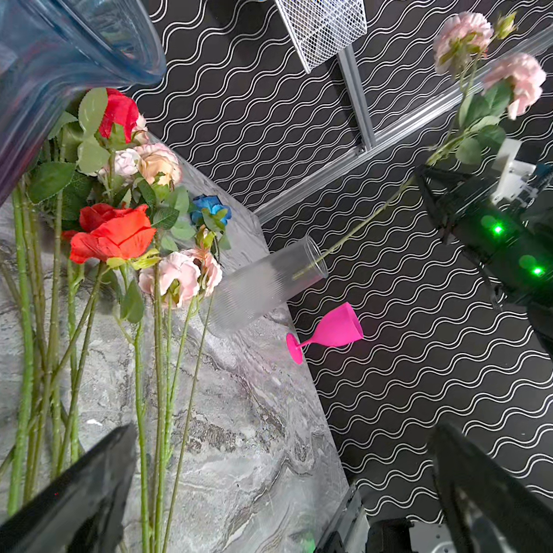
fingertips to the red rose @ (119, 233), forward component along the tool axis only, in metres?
0.209 metres
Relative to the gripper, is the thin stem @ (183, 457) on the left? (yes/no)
yes
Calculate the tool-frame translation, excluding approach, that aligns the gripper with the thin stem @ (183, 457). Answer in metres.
0.111 metres to the left and 0.252 metres down
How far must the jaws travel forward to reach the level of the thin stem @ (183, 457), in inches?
6.1 inches
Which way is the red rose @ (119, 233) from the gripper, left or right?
left
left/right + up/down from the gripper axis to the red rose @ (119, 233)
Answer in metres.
0.152 metres to the left and 0.022 metres down
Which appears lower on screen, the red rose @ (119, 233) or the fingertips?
the fingertips
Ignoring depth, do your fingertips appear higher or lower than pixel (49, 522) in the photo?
higher
